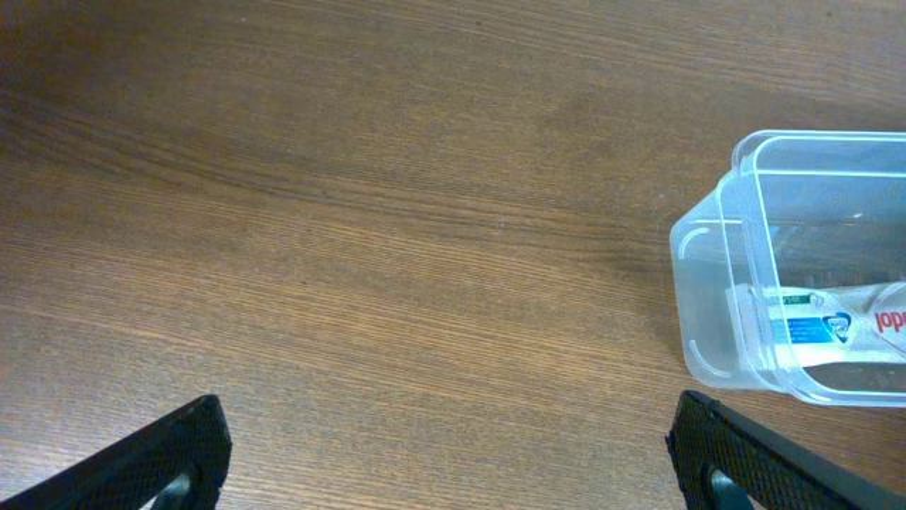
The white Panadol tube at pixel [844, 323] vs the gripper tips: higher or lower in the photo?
higher
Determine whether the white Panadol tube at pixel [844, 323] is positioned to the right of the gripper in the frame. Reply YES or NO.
YES
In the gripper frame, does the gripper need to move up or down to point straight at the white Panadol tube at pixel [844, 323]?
down
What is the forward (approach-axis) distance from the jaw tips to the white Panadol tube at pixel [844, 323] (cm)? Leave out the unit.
15.1
